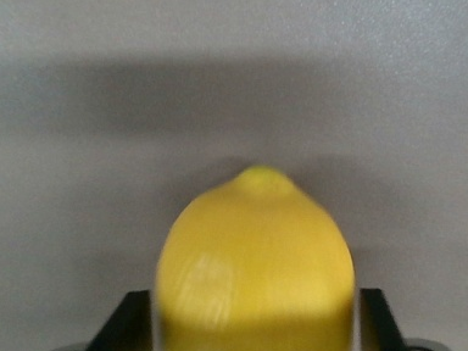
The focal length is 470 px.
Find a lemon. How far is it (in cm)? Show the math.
Location: (254, 277)
Edge pixels: (156, 296), (352, 296)
Size in pixels = 352 - 156 = 196 px
Actual size ≈ 6.2 cm
Distance from the camera = focal length * actual size / size in pixels = 470 * 6.2 / 196 = 14.9 cm
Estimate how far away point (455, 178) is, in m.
0.180
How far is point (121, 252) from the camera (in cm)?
19.0
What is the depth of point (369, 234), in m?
0.185
